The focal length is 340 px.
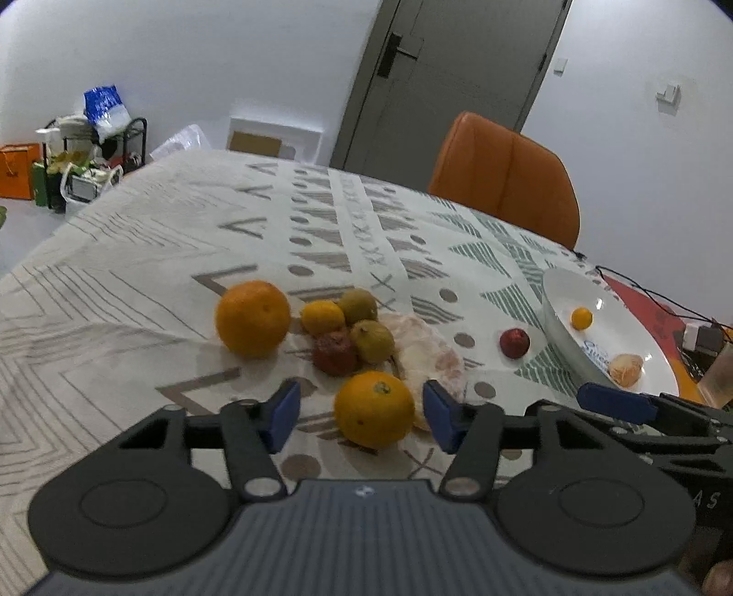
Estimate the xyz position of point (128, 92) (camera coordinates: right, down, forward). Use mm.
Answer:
(-1201, -1090, 1168)

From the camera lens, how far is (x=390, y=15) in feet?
3.690

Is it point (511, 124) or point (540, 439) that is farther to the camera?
point (511, 124)

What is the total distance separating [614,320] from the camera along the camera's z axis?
33.8 centimetres

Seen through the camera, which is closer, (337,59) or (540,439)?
(540,439)

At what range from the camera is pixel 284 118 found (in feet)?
4.658

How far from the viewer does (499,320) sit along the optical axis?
0.286m

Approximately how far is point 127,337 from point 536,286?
400mm

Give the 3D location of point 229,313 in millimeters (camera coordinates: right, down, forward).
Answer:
(-68, 4, 164)

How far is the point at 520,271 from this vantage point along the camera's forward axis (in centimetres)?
38.6

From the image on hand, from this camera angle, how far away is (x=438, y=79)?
134.3 centimetres

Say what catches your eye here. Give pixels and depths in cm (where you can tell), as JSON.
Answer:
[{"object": "peeled citrus", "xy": [426, 353], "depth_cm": 20.8}, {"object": "rack", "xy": [144, 136], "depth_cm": 130.6}, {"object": "dark red fruit", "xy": [335, 353], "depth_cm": 18.5}, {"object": "small tangerine", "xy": [322, 317], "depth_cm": 20.3}, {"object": "small box", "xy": [701, 337]}]

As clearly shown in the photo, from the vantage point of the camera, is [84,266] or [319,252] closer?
[84,266]

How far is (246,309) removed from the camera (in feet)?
0.542

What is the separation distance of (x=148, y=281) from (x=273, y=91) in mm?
1529

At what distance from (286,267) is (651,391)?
1.251 feet

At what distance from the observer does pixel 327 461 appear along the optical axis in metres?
0.150

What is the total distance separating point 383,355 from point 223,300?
9.6 cm
